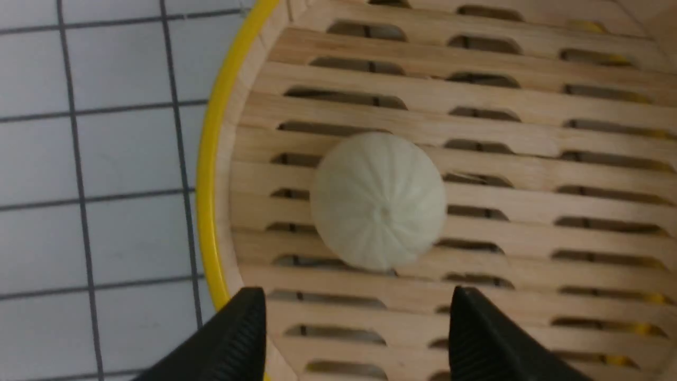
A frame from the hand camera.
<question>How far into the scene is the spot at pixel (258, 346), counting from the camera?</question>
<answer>Approx. 0.104 meters</answer>
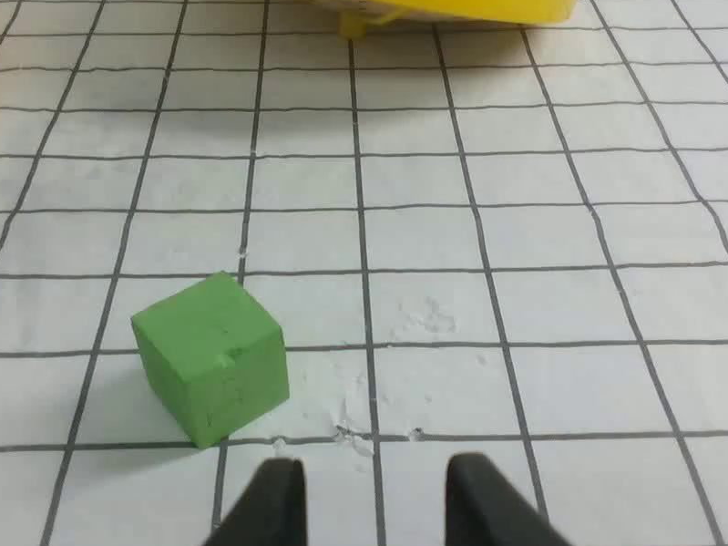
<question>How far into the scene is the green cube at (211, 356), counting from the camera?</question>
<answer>Approx. 0.239 meters</answer>
